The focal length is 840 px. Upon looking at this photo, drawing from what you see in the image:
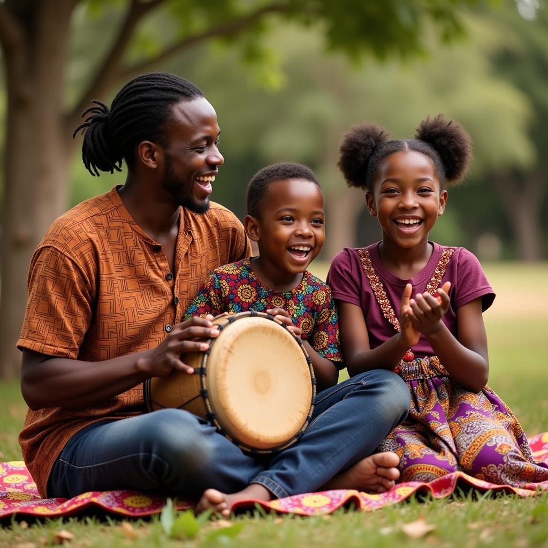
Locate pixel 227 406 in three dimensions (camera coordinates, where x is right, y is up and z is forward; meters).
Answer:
(-0.18, -0.53, 3.33)

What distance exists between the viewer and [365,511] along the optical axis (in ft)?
10.5

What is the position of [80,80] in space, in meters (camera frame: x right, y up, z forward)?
(-7.59, 7.61, 32.88)

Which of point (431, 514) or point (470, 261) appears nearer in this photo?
point (431, 514)

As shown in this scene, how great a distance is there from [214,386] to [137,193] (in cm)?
104

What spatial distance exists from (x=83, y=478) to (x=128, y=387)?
0.42m

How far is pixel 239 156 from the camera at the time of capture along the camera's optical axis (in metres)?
37.2

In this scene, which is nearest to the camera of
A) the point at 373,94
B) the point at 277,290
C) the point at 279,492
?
the point at 279,492

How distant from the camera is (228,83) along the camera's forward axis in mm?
35062

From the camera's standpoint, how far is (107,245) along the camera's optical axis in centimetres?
366

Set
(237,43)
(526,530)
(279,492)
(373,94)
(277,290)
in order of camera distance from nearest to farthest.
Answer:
(526,530) < (279,492) < (277,290) < (237,43) < (373,94)

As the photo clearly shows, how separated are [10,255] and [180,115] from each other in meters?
5.07

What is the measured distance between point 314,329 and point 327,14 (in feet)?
17.1

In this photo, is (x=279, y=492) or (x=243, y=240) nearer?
(x=279, y=492)

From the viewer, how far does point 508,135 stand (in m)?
34.3

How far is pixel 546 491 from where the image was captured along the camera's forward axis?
3512 millimetres

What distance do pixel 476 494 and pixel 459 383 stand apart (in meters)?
0.65

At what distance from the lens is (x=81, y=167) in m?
29.7

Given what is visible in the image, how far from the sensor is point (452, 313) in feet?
13.3

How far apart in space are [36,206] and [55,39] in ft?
5.46

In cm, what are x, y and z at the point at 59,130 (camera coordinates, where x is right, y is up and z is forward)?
(-214, 143, 838)

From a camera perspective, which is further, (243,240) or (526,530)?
(243,240)

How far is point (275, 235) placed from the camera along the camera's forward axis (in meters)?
3.90
